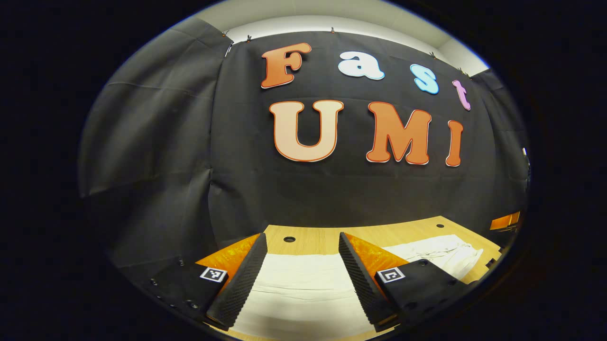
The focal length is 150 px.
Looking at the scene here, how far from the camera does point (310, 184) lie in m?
0.721

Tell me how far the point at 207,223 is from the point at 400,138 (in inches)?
42.92

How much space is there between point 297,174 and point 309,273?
490mm

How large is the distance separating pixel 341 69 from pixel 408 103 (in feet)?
1.380

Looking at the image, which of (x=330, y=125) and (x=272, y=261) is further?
(x=330, y=125)

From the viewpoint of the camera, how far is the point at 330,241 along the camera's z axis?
0.641 metres

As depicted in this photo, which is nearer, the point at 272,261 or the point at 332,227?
the point at 272,261

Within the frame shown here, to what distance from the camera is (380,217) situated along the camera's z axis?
716mm

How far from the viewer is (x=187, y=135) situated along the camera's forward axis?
52.5cm

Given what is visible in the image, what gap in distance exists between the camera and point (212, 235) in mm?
632

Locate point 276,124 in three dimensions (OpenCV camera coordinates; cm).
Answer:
(-12.8, -27.0, 68.3)

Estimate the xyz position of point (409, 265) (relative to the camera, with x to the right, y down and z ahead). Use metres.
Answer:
(0.072, 0.071, 0.065)

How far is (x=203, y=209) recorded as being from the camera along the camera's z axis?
60.8cm

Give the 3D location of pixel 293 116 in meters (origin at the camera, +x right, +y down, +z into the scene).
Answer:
(-0.046, -0.309, 0.672)

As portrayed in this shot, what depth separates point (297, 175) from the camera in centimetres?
72.1

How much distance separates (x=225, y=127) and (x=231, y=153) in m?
0.154

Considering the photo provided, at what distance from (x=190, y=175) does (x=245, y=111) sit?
450 millimetres

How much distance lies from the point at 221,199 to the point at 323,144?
59.1cm

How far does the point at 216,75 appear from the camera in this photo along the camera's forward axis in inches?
23.32

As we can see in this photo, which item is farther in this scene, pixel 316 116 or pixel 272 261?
pixel 316 116

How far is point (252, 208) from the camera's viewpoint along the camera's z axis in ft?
2.396
